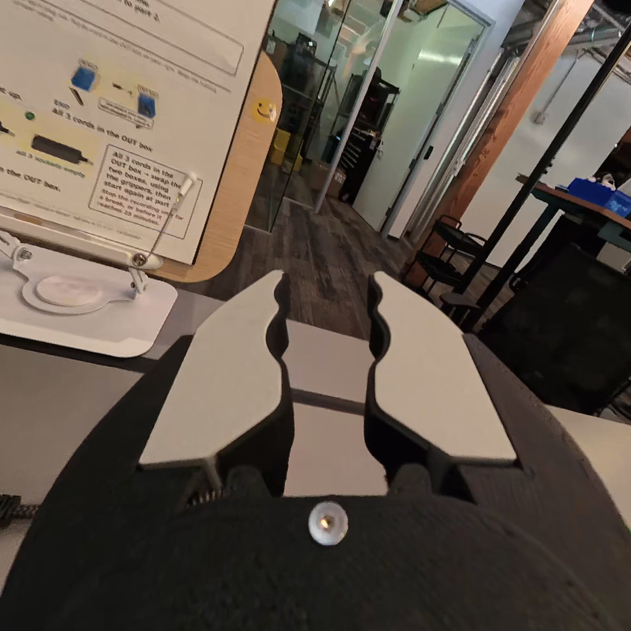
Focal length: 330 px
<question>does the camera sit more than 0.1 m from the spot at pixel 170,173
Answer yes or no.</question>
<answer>yes</answer>
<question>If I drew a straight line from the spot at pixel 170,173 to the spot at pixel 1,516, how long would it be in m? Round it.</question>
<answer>0.3 m</answer>
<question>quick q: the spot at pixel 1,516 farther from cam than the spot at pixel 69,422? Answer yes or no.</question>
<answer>no</answer>
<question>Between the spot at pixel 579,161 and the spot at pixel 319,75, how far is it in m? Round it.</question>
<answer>3.8 m</answer>
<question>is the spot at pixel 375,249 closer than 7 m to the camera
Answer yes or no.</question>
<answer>yes</answer>
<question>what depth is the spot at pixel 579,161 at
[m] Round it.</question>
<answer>4.4 m</answer>
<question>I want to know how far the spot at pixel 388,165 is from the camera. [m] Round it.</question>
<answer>4.2 m</answer>
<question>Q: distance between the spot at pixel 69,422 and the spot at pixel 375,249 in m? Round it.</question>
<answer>3.5 m</answer>
